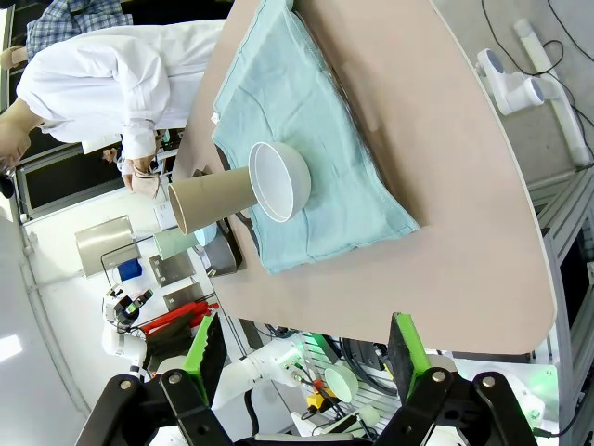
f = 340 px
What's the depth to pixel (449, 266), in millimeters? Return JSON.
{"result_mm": 323}
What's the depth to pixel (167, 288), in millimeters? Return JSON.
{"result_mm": 4129}
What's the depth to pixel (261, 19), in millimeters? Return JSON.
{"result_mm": 421}
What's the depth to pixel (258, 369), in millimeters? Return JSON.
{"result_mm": 1058}
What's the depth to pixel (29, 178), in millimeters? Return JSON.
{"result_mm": 3547}
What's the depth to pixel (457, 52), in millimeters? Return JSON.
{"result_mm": 234}
